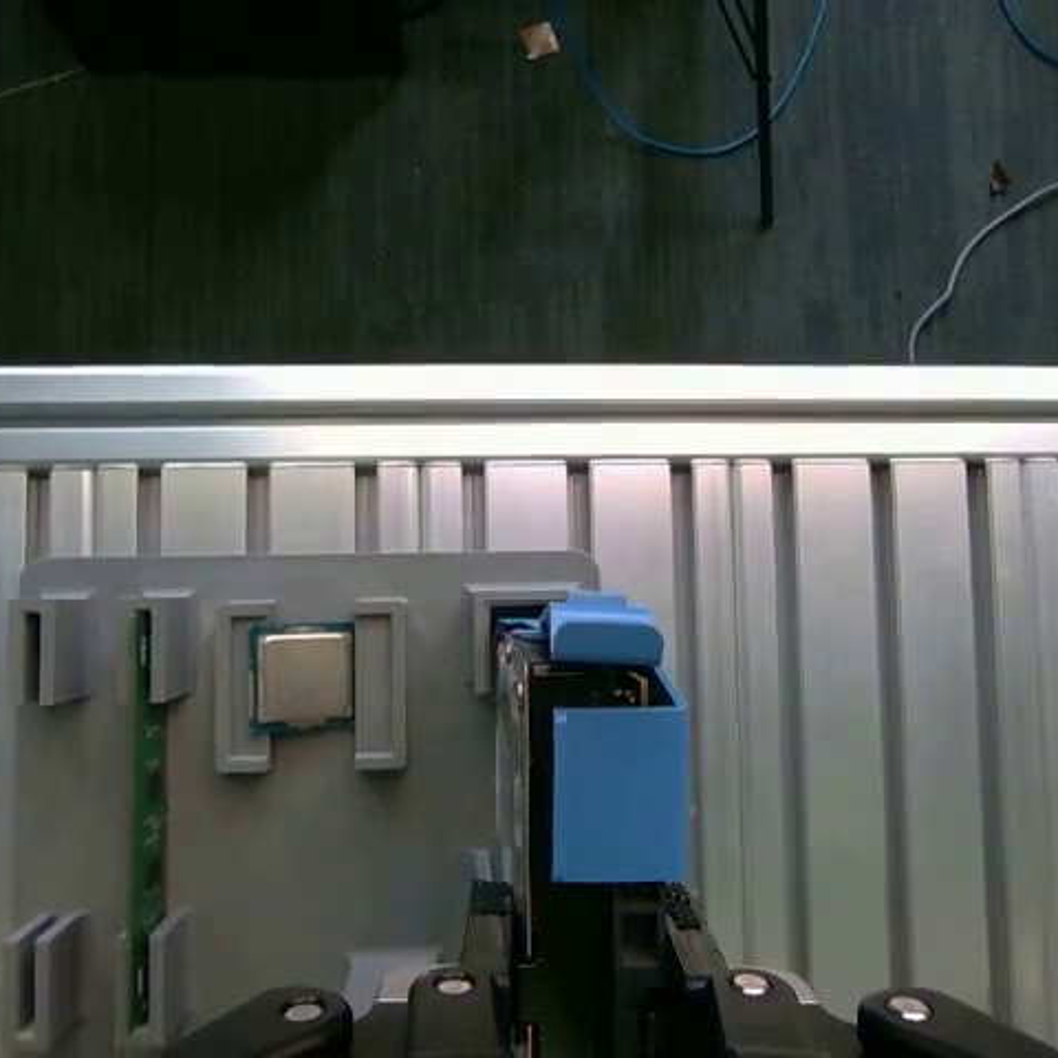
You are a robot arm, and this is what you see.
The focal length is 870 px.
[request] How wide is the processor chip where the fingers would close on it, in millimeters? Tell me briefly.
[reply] The real width of the processor chip is roughly 32mm.
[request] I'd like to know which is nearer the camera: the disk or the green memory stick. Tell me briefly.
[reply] Depth-wise, of the disk and the green memory stick, the nearer is the disk.
